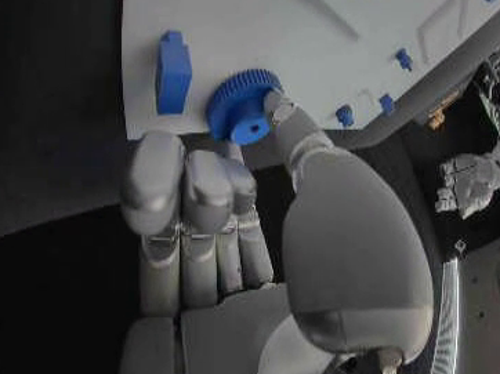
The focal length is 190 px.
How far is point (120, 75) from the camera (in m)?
0.075
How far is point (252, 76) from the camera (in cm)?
11.0
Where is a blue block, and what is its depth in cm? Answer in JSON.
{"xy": [173, 73], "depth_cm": 6.2}
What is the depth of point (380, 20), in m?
0.107
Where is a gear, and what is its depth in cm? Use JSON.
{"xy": [241, 105], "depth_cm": 11.7}
